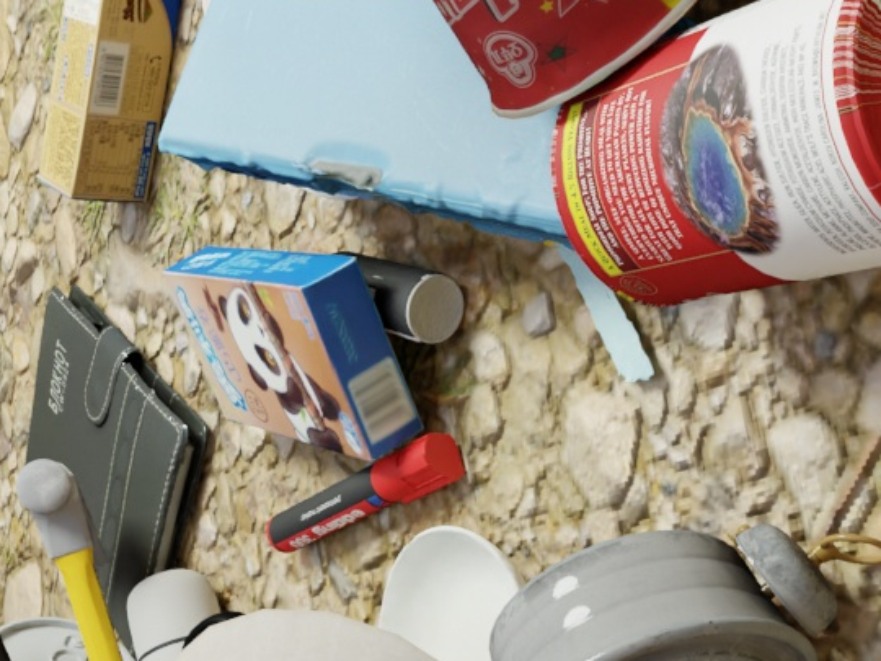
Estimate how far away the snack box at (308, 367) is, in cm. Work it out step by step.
Edges: (257, 249), (354, 459)
True size ≈ 11.0 cm
Apparent size = √((354 - 257)² + (459 - 249)²) = 231 px
Focal length ≈ 1500 px
Distance = focal length × true size / apparent size = 1500 × 11.0 / 231 = 71.4 cm
